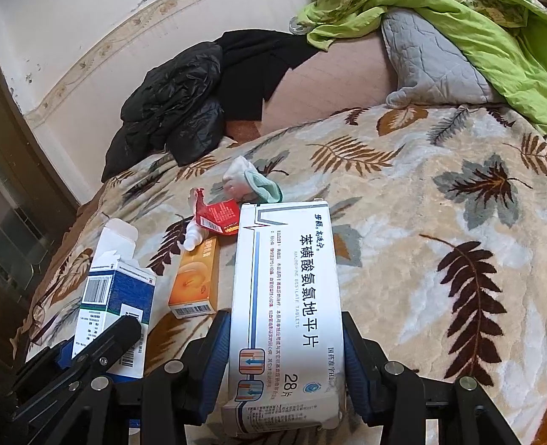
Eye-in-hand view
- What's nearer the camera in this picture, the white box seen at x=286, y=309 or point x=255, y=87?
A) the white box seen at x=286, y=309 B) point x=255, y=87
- A
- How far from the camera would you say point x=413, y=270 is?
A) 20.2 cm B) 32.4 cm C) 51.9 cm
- A
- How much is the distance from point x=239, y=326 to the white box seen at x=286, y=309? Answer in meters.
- 0.022 m
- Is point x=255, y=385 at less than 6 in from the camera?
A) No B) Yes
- B
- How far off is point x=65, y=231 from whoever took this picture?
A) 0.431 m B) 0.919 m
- B
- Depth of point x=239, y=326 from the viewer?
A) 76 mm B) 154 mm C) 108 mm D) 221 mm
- C
